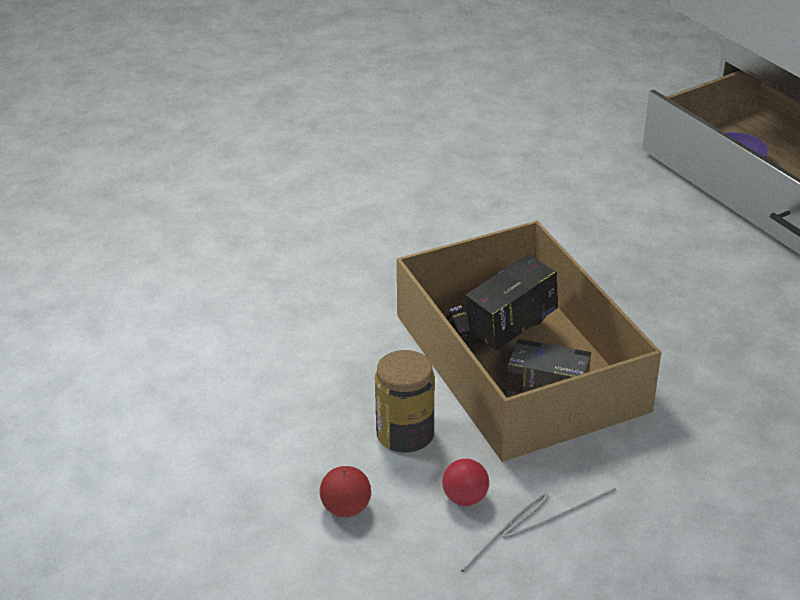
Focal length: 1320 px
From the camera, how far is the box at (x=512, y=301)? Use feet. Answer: That's 6.5 ft.
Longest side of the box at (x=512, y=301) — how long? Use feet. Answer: I'd put the box at (x=512, y=301) at 0.5 ft.
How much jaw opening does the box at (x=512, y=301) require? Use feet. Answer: Somewhere near 0.3 ft.
